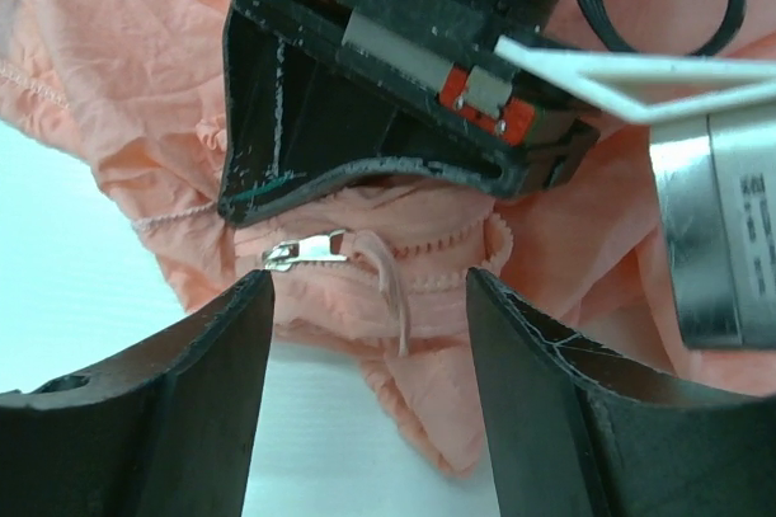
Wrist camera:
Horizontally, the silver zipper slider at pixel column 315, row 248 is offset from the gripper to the left.
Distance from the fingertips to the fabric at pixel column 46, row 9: 157 millimeters.
